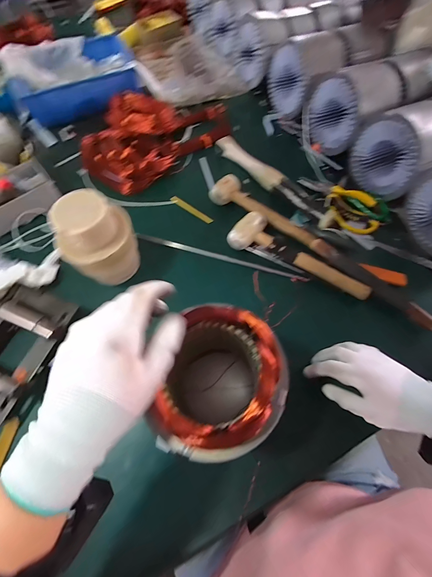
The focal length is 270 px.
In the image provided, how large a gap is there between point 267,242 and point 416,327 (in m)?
0.283

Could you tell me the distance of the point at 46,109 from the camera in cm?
68.9

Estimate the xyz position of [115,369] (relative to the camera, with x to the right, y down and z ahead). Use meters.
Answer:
(-0.075, 0.060, 0.200)

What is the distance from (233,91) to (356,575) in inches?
38.70

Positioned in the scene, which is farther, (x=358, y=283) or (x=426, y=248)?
(x=426, y=248)

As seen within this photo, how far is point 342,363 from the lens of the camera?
35.7 centimetres

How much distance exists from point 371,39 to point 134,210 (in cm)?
78.5

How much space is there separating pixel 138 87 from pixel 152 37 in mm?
334

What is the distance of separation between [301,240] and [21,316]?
0.497 m

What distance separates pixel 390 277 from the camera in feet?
1.572

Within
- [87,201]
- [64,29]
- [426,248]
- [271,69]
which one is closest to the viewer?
[87,201]

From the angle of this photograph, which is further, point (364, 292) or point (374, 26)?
point (374, 26)

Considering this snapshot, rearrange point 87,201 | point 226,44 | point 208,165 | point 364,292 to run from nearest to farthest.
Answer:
point 87,201
point 364,292
point 208,165
point 226,44

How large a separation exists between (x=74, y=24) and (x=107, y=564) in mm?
1527

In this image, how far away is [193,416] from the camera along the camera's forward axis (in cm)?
38.3

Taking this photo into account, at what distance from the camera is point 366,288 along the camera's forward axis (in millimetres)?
445

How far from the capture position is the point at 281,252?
0.500 meters

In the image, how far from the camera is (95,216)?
1.246 feet

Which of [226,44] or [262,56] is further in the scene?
[226,44]

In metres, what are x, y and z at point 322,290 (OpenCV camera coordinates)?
(0.189, 0.004, 0.475)

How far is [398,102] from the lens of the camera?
1.867ft

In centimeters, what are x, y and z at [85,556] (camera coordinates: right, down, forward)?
(-15.0, 30.9, 31.0)

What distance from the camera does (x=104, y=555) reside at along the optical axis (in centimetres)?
32.4
